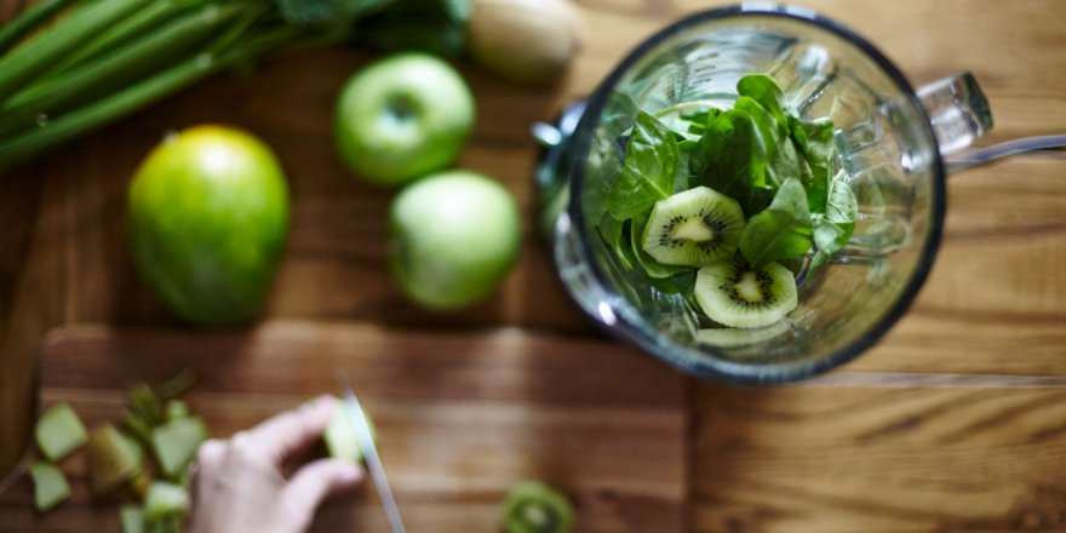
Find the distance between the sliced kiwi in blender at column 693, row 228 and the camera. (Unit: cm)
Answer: Approx. 55.2 cm
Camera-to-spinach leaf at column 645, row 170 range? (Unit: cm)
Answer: Approx. 56.1 cm
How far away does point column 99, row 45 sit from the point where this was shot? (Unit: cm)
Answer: Approx. 77.0 cm
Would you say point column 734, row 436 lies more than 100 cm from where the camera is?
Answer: No
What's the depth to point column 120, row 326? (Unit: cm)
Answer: Approx. 80.2 cm
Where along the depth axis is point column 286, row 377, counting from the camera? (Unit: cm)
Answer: Approx. 78.7 cm
